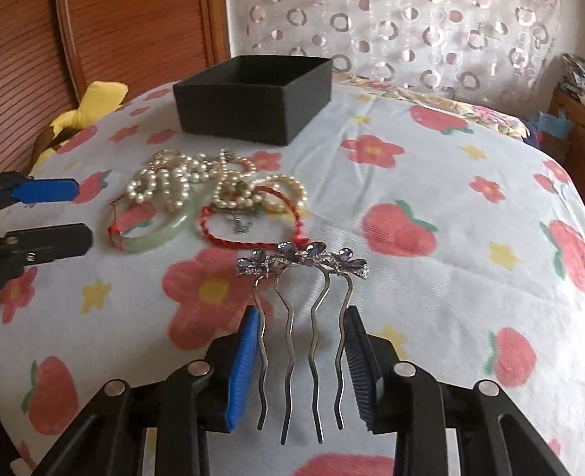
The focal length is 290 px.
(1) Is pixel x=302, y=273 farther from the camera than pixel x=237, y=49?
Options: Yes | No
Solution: No
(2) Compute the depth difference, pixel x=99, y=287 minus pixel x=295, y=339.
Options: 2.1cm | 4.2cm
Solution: 2.1cm
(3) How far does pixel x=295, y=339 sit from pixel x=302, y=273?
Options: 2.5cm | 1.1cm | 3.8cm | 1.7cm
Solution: 3.8cm
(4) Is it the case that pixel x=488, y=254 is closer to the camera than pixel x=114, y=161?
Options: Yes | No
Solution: Yes
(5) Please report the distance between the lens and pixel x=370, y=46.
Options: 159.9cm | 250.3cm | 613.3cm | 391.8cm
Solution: 159.9cm
